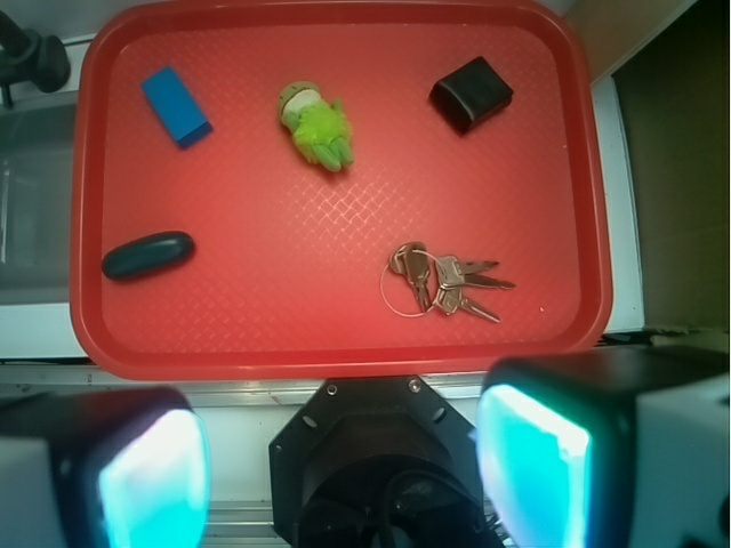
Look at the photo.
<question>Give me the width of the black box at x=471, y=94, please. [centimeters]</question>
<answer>About 5.3 cm.</answer>
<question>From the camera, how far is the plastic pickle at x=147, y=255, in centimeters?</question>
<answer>About 26.7 cm.</answer>
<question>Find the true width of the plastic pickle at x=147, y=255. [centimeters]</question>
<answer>About 2.6 cm.</answer>
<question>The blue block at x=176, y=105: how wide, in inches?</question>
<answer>About 1.2 in.</answer>
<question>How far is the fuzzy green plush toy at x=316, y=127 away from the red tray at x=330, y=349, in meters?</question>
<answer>About 0.162 m.</answer>
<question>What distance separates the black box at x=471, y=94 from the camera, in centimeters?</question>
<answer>About 28.3 cm.</answer>
